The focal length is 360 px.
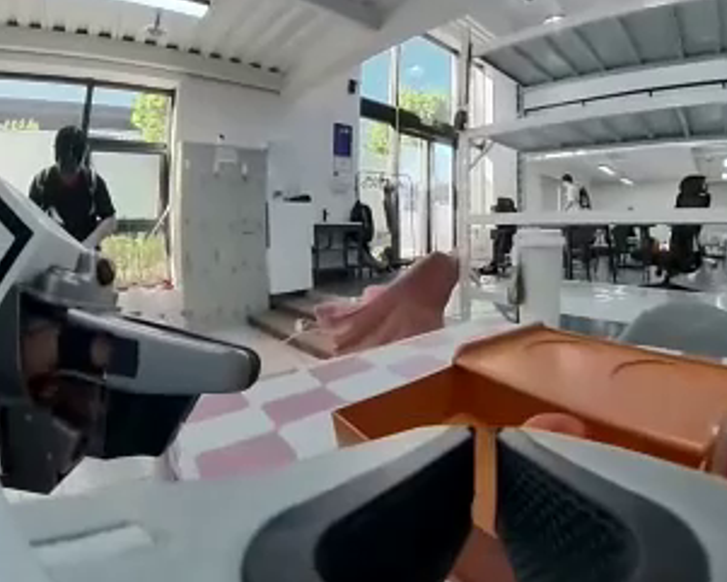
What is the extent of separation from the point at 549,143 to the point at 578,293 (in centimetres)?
82.4

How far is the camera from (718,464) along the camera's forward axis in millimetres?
149

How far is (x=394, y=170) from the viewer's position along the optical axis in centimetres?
534.8

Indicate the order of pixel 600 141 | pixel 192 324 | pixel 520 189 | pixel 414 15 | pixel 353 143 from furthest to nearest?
pixel 353 143
pixel 192 324
pixel 414 15
pixel 520 189
pixel 600 141

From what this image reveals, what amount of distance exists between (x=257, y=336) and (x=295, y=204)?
1.519 m

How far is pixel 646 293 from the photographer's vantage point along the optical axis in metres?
1.408

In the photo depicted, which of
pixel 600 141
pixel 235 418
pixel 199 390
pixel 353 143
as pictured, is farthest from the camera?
pixel 353 143

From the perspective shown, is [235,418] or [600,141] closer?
[235,418]

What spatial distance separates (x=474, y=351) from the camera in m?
0.354

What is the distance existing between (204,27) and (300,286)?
9.258ft

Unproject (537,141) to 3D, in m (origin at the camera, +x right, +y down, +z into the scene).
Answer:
(0.847, -0.766, 1.599)

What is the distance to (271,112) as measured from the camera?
424.9cm

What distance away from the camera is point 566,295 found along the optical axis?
1517 millimetres

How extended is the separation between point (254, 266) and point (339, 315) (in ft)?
8.085

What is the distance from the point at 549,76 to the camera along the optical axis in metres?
1.620

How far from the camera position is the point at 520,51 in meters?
1.408

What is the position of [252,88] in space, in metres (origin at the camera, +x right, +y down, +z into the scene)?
(-1.416, -2.304, 4.058)

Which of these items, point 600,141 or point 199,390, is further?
point 600,141

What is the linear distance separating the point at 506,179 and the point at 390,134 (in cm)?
202.2

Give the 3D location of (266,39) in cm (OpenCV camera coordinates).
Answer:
(-110.8, -242.9, 329.2)

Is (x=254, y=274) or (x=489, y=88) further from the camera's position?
(x=489, y=88)

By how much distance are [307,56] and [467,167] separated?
9.935 ft

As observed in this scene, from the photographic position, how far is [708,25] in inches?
31.02
